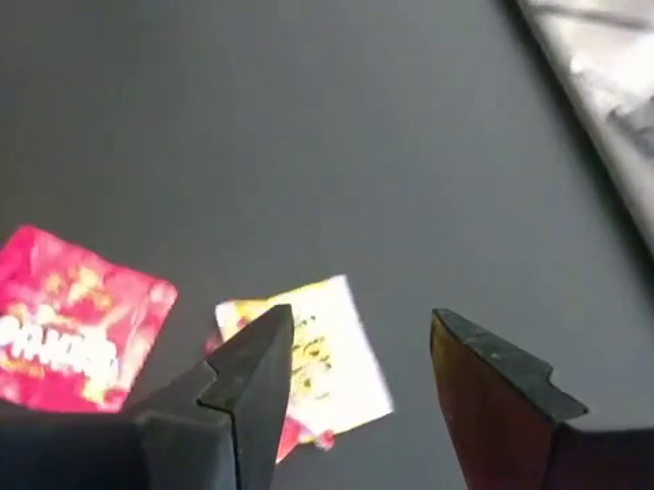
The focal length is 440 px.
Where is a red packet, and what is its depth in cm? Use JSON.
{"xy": [41, 338], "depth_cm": 19.7}
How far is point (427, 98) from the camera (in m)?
0.364
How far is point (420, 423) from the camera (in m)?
0.250
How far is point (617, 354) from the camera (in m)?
0.327
